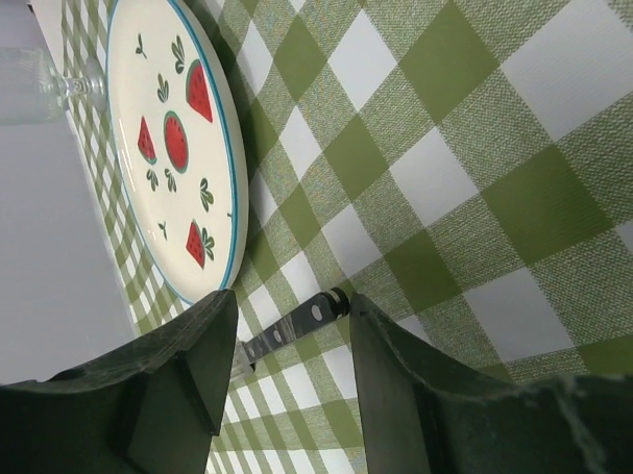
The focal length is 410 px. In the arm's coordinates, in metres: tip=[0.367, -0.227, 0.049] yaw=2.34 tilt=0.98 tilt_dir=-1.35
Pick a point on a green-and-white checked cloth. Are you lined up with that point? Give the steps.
Green-and-white checked cloth: at (439, 145)
Going straight down, the gripper lands at: (362, 270)
Offset right in the image ≈ 0.029 m
Offset up in the image ≈ 0.056 m
Image right, in the arm's axes = (cos(yaw), sin(yaw)) = (cos(2.34), sin(2.34)) = (-0.696, 0.718)
Image up, in the arm's axes = (-sin(yaw), cos(yaw)) = (-0.718, -0.696)
Move = offset right × image right + offset up × image up = 0.029 × (-0.696, 0.718) + 0.056 × (-0.718, -0.696) = (-0.060, -0.018) m
Target = tip + move = (0.367, -0.227) + (-0.060, -0.018) = (0.307, -0.245) m
Length of the move = √((-0.060)² + (-0.018)²) = 0.063 m
Lined up (within 0.02 m)? 0.063 ≥ 0.02, so no
